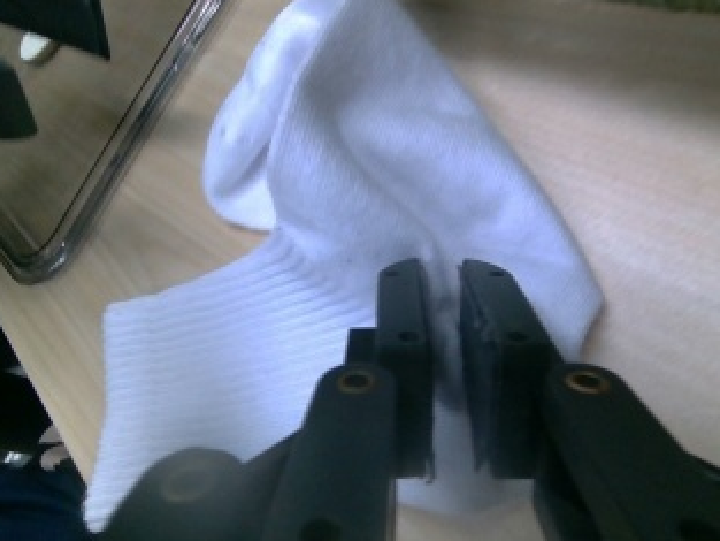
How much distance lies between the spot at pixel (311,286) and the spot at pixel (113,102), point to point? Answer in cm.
about 16.8 cm

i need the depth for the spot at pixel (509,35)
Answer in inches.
about 5.2 in

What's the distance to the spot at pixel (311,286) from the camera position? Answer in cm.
about 12.9 cm

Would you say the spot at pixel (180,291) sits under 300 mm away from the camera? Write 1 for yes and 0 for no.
1

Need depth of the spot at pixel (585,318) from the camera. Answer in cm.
about 8.9 cm

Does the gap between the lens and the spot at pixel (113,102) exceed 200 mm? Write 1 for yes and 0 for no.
1

